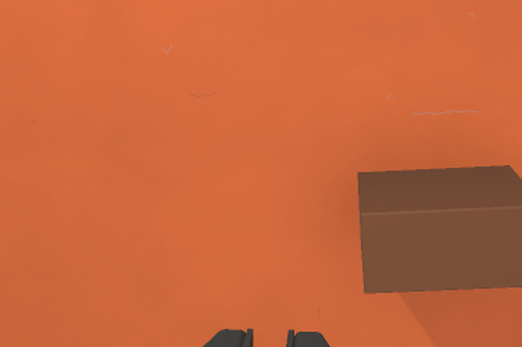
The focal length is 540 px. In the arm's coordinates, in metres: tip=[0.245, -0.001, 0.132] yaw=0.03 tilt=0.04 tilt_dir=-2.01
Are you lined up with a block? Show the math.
Block: at (449, 229)
Going straight down, the gripper lands at: (303, 180)
Error right in the picture ~ 0.047 m
Error up in the picture ~ 0.001 m
Picture right, in the arm's axes = (cos(yaw), sin(yaw)) = (cos(0.03), sin(0.03)) = (1.000, 0.030)
Picture up, in the arm's axes = (-sin(yaw), cos(yaw)) = (-0.030, 1.000)
Move = error right * picture right + error up * picture up = 0.047 * (1.000, 0.030) + 0.001 * (-0.030, 1.000) = (0.047, 0.002) m
Goal = tip + move = (0.245, -0.001) + (0.047, 0.002) = (0.292, 0.001) m
Distance to move = sqrt(0.047**2 + 0.002**2) = 0.047 m
Lined up (within 0.02 m)? 0.047 >= 0.02, so no
